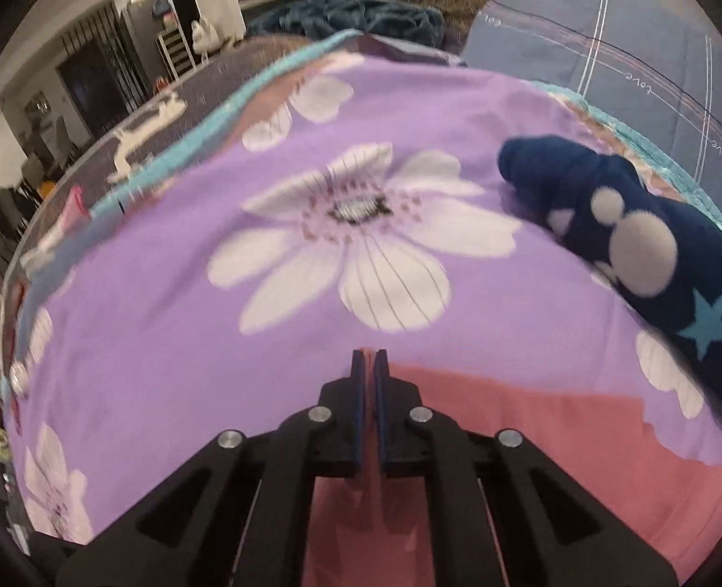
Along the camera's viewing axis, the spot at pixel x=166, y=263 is 23.9 cm out.
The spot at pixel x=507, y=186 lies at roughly 24.4 cm from the camera.
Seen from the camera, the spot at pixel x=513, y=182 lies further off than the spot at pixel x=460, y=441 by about 15.9 cm.
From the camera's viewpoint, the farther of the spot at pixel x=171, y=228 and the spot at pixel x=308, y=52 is the spot at pixel x=308, y=52.
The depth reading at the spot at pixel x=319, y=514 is 9.5 cm.
